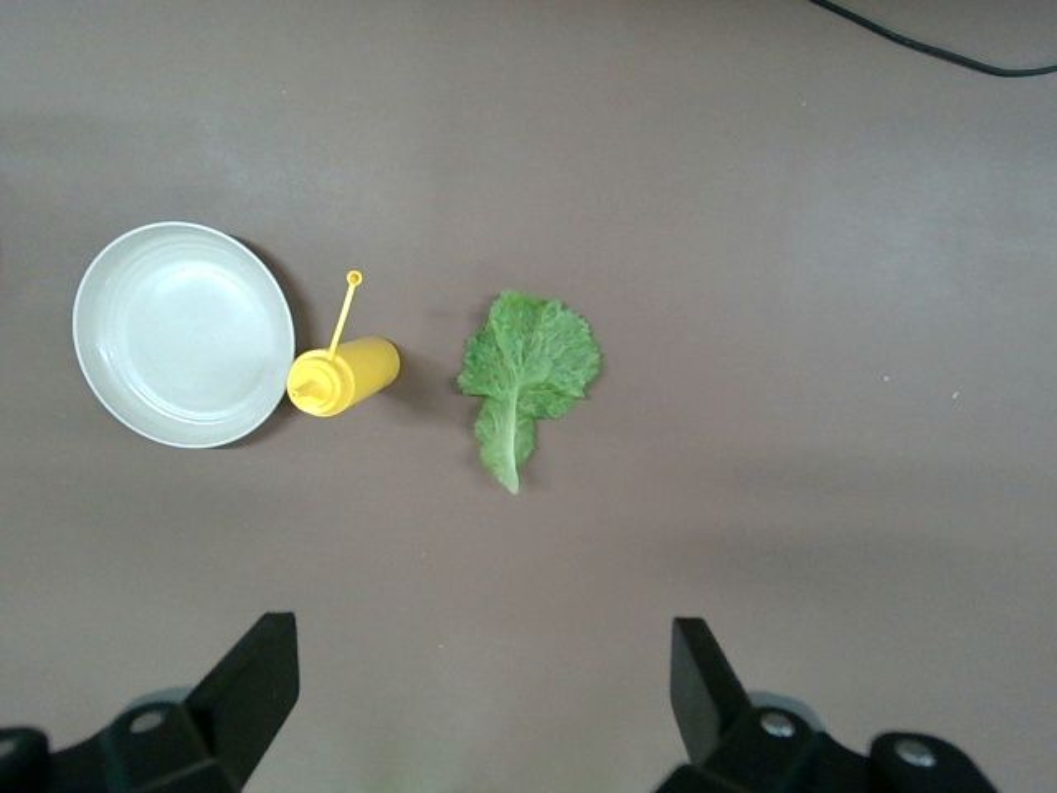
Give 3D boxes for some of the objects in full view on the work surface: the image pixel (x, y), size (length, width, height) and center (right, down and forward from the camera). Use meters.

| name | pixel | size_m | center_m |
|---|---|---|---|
| yellow squeeze bottle | [321, 382] | [0.093, 0.048, 0.155] | [-0.142, -0.045, 0.504] |
| green lettuce leaf | [532, 359] | [0.156, 0.108, 0.028] | [-0.011, -0.013, 0.570] |
| white plate | [182, 332] | [0.194, 0.188, 0.023] | [-0.308, -0.054, 0.576] |

